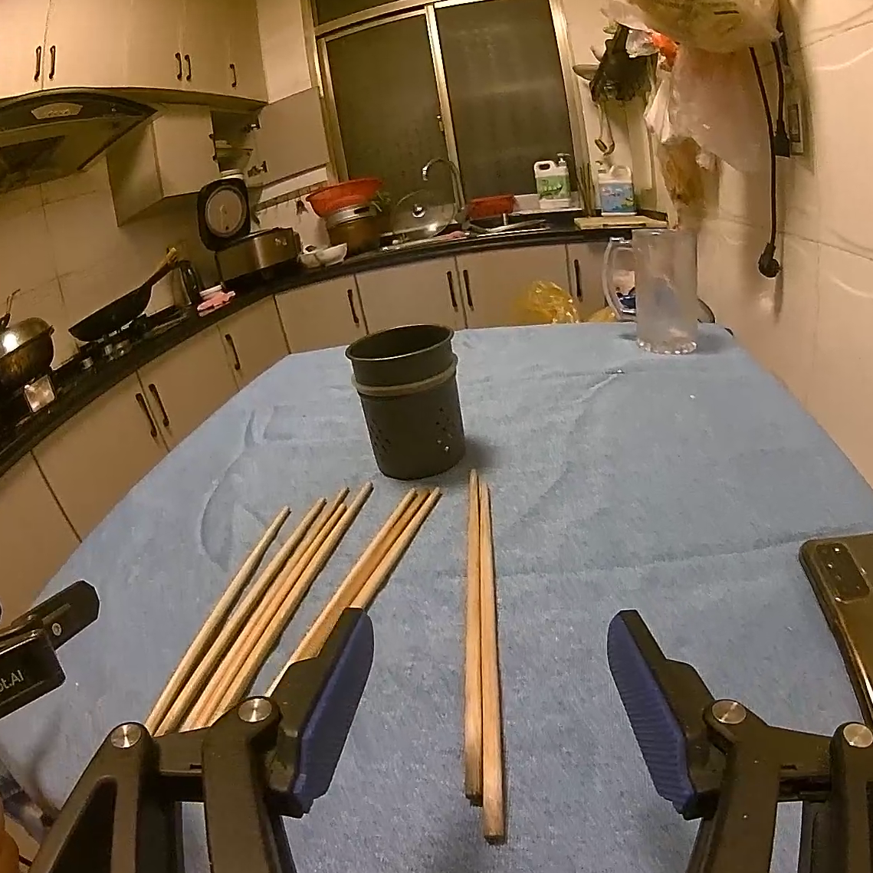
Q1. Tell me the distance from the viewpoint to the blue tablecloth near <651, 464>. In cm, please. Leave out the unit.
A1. 33.3

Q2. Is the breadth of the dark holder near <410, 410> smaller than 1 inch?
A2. no

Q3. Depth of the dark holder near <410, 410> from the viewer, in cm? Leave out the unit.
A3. 32.4

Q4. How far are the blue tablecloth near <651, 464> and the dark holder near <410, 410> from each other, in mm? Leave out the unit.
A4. 179

